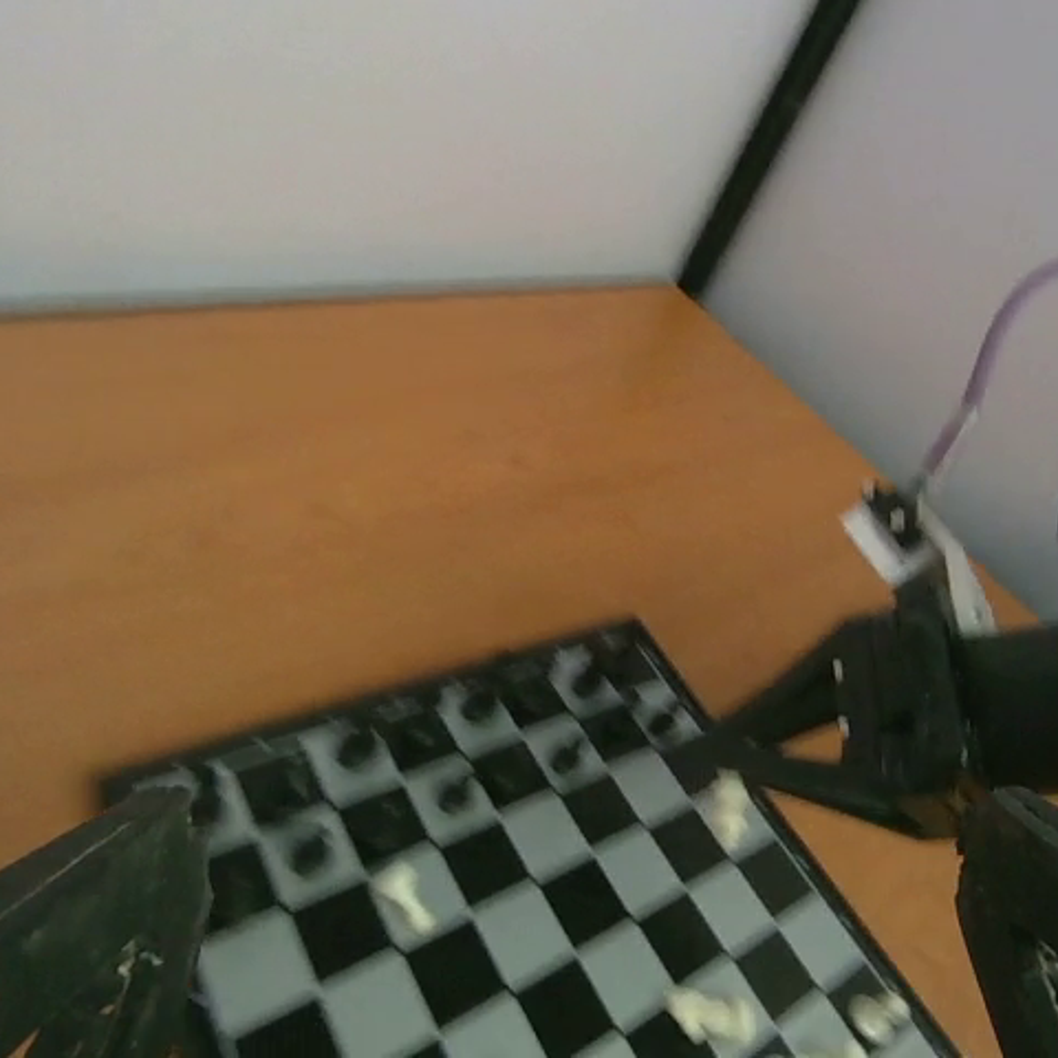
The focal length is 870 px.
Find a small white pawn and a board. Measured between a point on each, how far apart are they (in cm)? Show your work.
Small white pawn: at (395, 882), depth ≈ 33.6 cm
Board: at (583, 891), depth ≈ 36.3 cm
Offset across the image ≈ 7.5 cm
Depth offset = 36.3 - 33.6 = 2.7 cm
Total distance = sqrt(offset across the image^2 + depth offset^2) = sqrt(7.5^2 + 2.7^2) = 8.0 cm
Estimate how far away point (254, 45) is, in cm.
51.2
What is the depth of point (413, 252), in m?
0.704
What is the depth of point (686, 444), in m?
0.677
